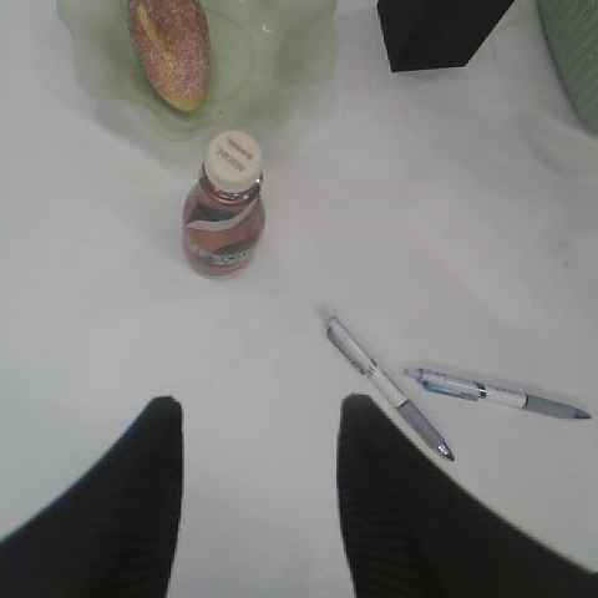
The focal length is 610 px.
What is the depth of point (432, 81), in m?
0.553
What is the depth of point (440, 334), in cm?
49.1
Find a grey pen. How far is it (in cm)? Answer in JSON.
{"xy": [358, 355], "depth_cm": 47.2}
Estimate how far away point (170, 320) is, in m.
0.472
